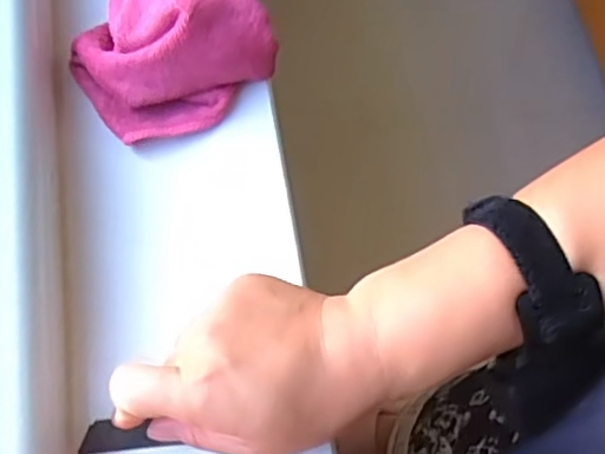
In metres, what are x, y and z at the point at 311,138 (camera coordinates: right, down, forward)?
(0.029, -0.280, 2.220)

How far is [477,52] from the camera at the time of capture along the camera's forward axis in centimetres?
202.1

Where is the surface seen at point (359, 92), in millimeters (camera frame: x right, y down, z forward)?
(178, -414, 2162)

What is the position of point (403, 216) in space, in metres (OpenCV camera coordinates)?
(0.349, -0.034, 2.388)

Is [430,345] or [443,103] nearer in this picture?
[430,345]

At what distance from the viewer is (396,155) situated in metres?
2.293

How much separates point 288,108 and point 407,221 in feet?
1.951

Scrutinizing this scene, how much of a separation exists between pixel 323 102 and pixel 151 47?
5.936 ft

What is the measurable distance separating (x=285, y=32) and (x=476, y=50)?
1.814 ft

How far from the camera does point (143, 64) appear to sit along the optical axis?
382 mm

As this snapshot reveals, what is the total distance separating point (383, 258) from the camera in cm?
240.4

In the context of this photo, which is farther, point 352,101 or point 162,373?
point 352,101

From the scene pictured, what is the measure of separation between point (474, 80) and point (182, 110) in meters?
1.820

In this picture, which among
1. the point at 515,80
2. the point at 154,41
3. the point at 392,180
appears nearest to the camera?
the point at 154,41

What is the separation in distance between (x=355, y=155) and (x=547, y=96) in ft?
2.026

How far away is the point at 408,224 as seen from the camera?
2402mm

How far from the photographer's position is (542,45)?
197.1 centimetres

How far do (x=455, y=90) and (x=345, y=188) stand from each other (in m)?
0.477

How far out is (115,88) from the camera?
0.395 meters

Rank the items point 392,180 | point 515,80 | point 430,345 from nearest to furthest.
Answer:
1. point 430,345
2. point 515,80
3. point 392,180

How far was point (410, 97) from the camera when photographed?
2165 millimetres

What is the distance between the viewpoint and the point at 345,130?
88.21 inches

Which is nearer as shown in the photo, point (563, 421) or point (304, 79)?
point (563, 421)
